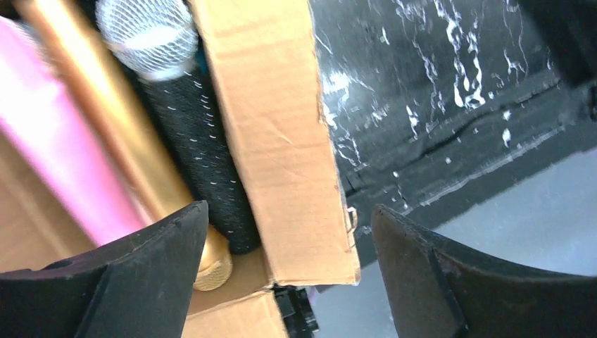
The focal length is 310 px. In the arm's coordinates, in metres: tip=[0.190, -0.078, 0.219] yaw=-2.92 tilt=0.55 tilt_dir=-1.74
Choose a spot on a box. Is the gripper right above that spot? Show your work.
Box: at (255, 32)
Going straight down, the gripper lands at: (268, 164)
Error right in the image ≈ -0.005 m
Error up in the image ≈ 0.082 m
Image right, in the arm's axes = (cos(yaw), sin(yaw)) = (cos(-2.92), sin(-2.92)) = (-0.976, -0.220)
Image up, in the arm's axes = (-sin(yaw), cos(yaw)) = (0.220, -0.976)
Move = error right × image right + error up × image up = -0.005 × (-0.976, -0.220) + 0.082 × (0.220, -0.976) = (0.023, -0.079) m
Target = tip + move = (0.190, -0.078) + (0.023, -0.079) = (0.213, -0.157) m
Length of the move = √(0.023² + (-0.079)²) = 0.082 m
Lined up (within 0.02 m)? 0.082 ≥ 0.02, so no
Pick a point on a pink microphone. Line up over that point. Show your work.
Pink microphone: at (48, 133)
Going straight down, the gripper lands at: (268, 164)
Error right in the image ≈ -0.122 m
Error up in the image ≈ 0.030 m
Image right, in the arm's axes = (cos(yaw), sin(yaw)) = (cos(-2.92), sin(-2.92)) = (-0.976, -0.220)
Image up, in the arm's axes = (-sin(yaw), cos(yaw)) = (0.220, -0.976)
Move = error right × image right + error up × image up = -0.122 × (-0.976, -0.220) + 0.030 × (0.220, -0.976) = (0.126, -0.002) m
Target = tip + move = (0.190, -0.078) + (0.126, -0.002) = (0.316, -0.080) m
Length of the move = √(0.126² + (-0.002)²) = 0.126 m
Lined up before moving (within 0.02 m)? 0.126 ≥ 0.02, so no
